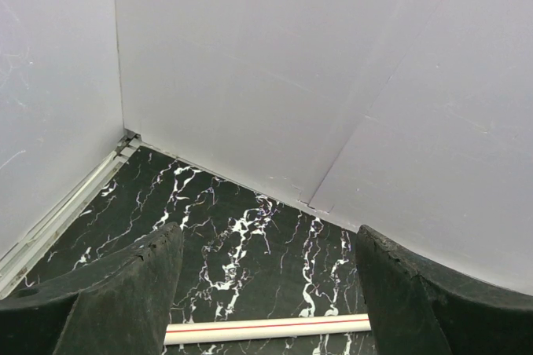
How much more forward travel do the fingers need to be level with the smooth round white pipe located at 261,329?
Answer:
7.3cm
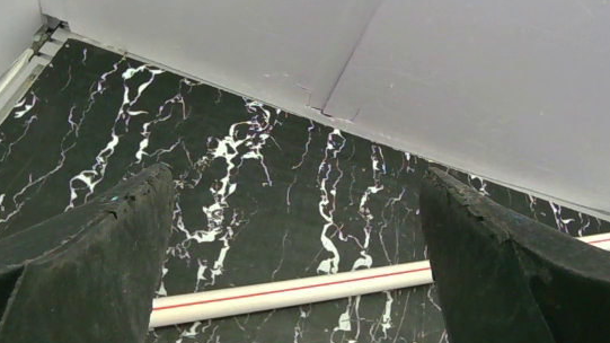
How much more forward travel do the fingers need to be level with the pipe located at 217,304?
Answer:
7.7cm
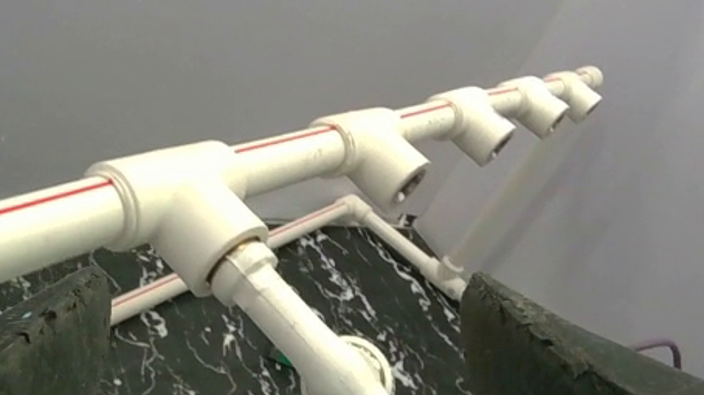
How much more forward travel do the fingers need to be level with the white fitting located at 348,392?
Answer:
1.3cm
